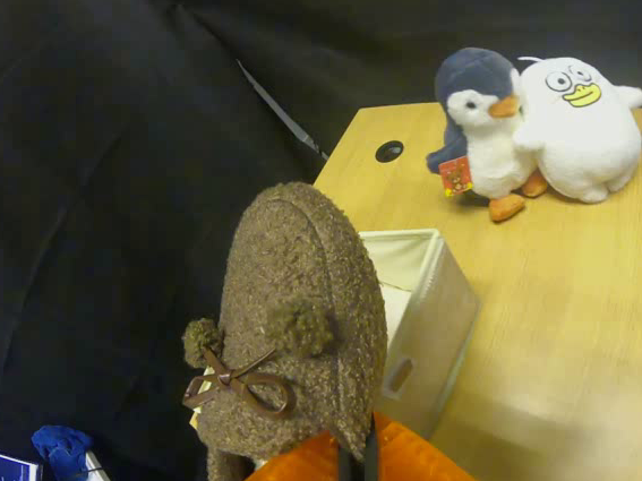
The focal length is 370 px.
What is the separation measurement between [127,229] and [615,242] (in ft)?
3.100

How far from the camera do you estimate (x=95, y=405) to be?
2.635 feet

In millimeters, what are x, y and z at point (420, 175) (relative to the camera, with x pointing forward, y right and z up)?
(579, 159, 122)

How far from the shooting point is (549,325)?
1.106 ft

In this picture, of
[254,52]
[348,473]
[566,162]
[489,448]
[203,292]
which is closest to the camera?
[348,473]

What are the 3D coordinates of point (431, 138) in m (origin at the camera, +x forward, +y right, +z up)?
(0.615, 0.191, 0.211)

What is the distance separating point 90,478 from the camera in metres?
0.666

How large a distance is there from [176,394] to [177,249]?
1.645 feet

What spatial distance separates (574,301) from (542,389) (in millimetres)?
117

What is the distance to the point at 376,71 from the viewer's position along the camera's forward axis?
27.64 inches

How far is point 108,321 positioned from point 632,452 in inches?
41.09

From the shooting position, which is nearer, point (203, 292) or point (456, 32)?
point (456, 32)

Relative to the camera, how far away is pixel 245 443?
11.6 centimetres

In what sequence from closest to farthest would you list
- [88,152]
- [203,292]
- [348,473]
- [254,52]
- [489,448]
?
[348,473] < [489,448] < [88,152] < [254,52] < [203,292]

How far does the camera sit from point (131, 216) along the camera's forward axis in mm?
820

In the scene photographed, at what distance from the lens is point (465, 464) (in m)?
0.303

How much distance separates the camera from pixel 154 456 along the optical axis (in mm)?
931

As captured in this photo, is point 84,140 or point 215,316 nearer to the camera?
point 84,140

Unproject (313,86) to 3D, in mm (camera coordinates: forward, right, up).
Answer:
(859, -28, 443)

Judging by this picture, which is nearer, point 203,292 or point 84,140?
point 84,140

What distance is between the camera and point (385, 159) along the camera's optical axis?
653 mm

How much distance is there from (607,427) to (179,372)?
3.396ft

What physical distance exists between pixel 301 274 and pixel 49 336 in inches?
35.88
